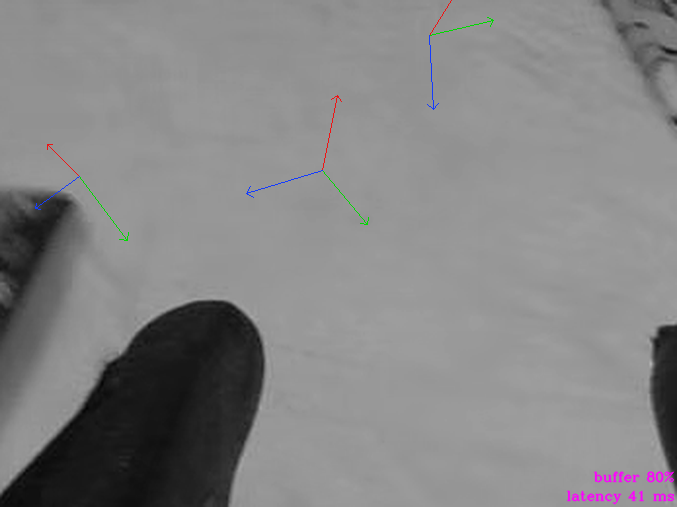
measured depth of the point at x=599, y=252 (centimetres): 39.1
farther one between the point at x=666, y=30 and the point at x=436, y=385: point at x=666, y=30
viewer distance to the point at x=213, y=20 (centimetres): 61.2
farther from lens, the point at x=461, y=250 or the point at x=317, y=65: point at x=317, y=65
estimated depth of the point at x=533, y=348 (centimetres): 34.6
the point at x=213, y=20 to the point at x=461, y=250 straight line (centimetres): 31.6
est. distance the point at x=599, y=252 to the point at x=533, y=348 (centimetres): 7.6
